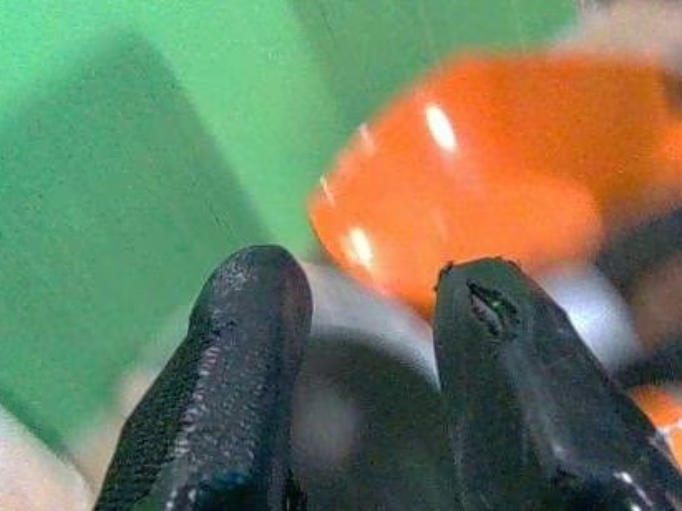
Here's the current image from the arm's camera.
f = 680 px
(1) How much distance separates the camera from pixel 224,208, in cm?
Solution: Pixel 224,208 sits about 41.0cm away.
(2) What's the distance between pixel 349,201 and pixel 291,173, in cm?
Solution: 6.0cm
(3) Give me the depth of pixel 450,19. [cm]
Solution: Roughly 46.8cm from the viewpoint.
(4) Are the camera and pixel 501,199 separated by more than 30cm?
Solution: yes
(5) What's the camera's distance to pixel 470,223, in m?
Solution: I'd estimate 0.422m.
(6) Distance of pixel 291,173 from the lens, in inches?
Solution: Pixel 291,173 sits about 17.0in away.
